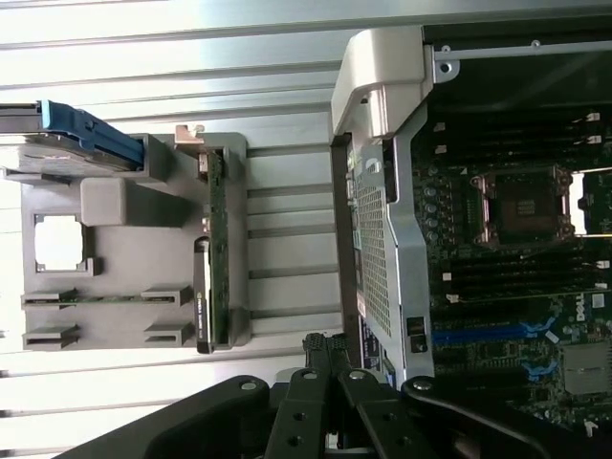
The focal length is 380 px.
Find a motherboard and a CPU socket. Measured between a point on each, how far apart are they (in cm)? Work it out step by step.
Motherboard: pixel (513, 185), depth ≈ 35.3 cm
CPU socket: pixel (523, 201), depth ≈ 35.3 cm
Difference across the image ≈ 1.8 cm
Depth difference = 35.3 - 35.3 = 0.0 cm
Distance = √(difference across the image² + depth difference²) = √(1.8² + 0.0²) = 1.8 cm
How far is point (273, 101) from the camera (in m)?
0.37
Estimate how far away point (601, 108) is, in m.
0.34
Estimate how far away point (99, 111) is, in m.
0.37
